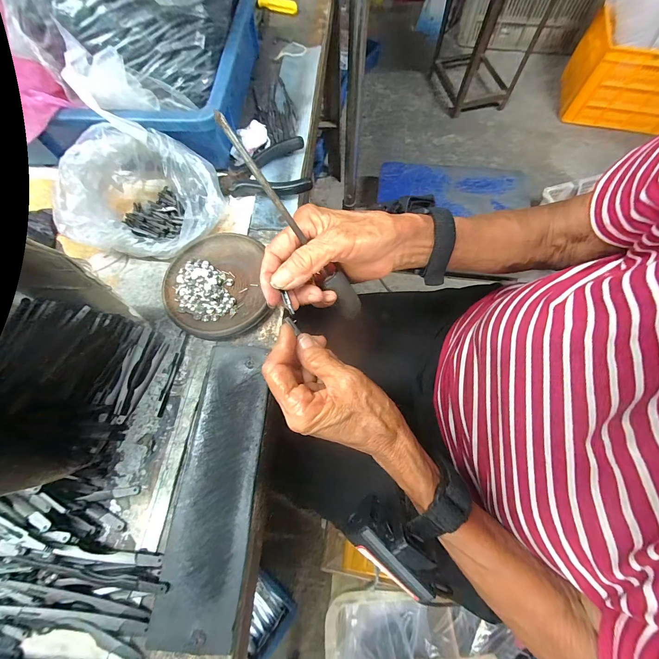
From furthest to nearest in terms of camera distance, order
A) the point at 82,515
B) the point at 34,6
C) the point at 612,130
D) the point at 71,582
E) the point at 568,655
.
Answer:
the point at 612,130
the point at 34,6
the point at 82,515
the point at 71,582
the point at 568,655

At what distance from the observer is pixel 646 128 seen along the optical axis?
1.188m

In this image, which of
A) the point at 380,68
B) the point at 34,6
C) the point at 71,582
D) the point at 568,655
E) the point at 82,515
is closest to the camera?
the point at 568,655

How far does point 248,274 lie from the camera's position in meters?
0.314

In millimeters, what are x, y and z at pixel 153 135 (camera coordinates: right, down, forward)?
(-180, -199, 309)

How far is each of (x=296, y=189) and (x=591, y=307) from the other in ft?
0.946

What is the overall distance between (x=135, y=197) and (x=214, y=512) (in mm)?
358

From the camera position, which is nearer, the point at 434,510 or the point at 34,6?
the point at 434,510

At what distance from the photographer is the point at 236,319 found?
29.1 cm

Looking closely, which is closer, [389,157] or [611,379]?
[611,379]

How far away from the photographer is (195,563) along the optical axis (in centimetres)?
22.1

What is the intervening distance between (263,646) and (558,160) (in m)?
1.790

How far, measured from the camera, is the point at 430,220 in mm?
251

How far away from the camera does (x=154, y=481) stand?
0.250 meters

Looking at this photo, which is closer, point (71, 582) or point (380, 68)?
point (71, 582)

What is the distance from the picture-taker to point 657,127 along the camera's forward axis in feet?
3.856

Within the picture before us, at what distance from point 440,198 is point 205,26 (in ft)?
2.820

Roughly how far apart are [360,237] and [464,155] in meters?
1.331

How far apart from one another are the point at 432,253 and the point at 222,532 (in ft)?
0.916

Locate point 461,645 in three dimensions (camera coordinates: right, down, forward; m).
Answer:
(0.243, 0.581, 0.556)

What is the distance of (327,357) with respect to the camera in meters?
0.218

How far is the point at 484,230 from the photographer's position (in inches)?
10.93

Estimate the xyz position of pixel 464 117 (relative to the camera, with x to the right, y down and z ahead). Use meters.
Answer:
(0.576, -0.907, 1.293)
